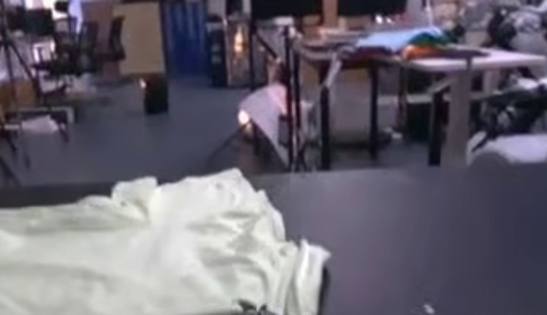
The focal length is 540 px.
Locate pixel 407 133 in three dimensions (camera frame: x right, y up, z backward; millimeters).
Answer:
(943, 165, -3896)

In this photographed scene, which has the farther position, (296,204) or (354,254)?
(296,204)

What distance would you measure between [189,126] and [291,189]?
3997mm

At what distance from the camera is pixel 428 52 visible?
1.693 meters

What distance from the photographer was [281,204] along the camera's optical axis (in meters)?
0.578

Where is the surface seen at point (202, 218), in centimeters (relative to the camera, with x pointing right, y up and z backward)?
(-7.0, -6.1, -52.0)

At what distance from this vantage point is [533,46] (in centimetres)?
245.7

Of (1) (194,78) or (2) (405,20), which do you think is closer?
(2) (405,20)

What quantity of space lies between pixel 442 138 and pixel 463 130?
0.709 metres

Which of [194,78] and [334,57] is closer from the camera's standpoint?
[334,57]

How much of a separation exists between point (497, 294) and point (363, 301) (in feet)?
0.313

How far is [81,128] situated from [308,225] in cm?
452.5

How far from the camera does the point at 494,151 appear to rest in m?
2.695

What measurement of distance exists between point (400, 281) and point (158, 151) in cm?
354.6

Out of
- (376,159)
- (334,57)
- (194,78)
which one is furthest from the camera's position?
(194,78)

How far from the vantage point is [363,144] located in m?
3.707

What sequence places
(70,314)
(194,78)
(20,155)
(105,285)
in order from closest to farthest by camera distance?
(70,314), (105,285), (20,155), (194,78)

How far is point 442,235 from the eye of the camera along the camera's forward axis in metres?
0.488

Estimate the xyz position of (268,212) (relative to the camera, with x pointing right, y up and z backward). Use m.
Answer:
(-0.006, -0.055, -0.526)

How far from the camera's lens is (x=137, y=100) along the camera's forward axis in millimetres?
5925

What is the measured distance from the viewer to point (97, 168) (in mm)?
3493

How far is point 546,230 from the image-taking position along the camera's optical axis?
1.611 feet

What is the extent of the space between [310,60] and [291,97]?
0.178 meters
